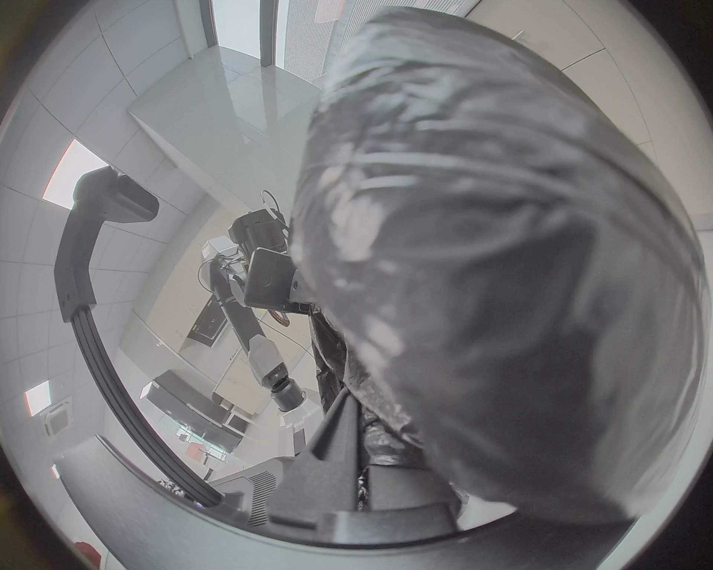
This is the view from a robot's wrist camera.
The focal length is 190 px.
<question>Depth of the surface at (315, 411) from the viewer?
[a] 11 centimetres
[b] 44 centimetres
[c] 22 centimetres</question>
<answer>[b]</answer>
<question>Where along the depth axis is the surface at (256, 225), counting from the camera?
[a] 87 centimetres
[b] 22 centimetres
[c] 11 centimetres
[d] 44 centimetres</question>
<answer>[b]</answer>
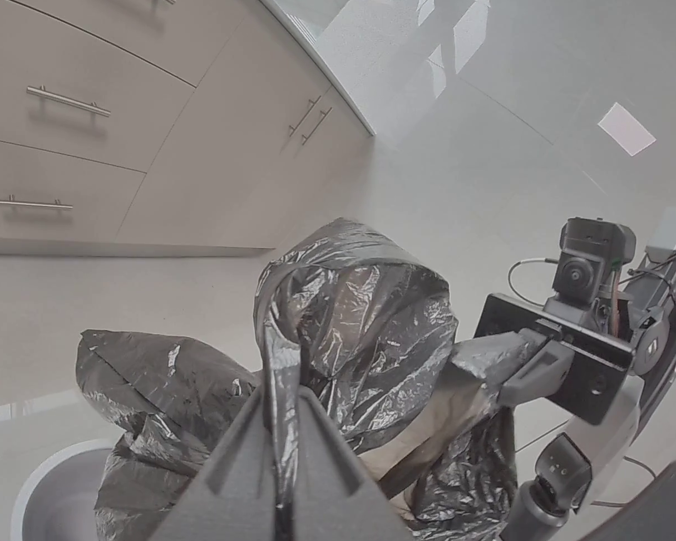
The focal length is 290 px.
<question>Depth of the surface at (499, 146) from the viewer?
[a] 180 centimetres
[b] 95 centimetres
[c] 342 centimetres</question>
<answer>[b]</answer>
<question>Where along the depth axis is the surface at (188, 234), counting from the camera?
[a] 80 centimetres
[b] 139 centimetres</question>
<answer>[a]</answer>
